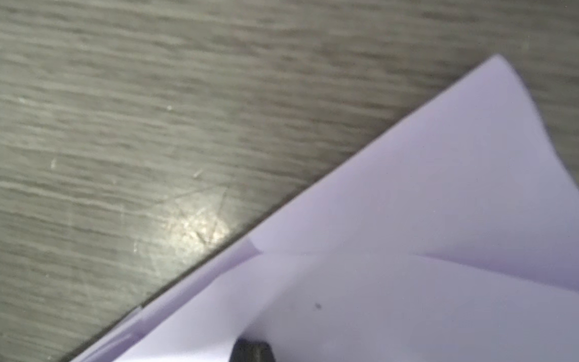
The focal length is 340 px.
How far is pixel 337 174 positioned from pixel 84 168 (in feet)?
0.203

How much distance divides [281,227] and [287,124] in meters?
0.023

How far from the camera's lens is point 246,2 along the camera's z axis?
0.210ft

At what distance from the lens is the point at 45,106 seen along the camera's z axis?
0.251 feet

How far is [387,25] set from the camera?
6.3cm

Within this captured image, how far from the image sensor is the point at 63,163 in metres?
0.082

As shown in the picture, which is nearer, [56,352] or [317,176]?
[317,176]

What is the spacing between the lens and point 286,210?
79 millimetres

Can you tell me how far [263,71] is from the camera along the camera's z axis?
0.068 m

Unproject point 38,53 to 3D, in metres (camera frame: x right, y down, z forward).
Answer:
(-0.058, -0.027, 0.072)

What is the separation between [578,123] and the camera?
67 mm

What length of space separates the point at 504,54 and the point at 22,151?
109mm

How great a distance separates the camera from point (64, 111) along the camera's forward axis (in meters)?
0.076

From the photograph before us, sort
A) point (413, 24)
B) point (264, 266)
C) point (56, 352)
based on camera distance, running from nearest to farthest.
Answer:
point (413, 24)
point (264, 266)
point (56, 352)

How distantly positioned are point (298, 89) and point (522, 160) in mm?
45

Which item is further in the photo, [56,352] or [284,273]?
[56,352]

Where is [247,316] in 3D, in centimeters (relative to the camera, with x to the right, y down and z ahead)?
(-1.1, 3.3, 9.0)

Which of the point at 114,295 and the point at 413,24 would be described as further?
the point at 114,295

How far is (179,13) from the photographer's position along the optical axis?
0.216 ft

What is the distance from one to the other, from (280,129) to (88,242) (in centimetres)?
6.2

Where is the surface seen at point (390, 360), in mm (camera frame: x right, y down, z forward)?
(25, 42, 90)

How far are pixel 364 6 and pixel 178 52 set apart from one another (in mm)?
38

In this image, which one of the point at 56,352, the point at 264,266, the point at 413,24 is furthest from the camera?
the point at 56,352
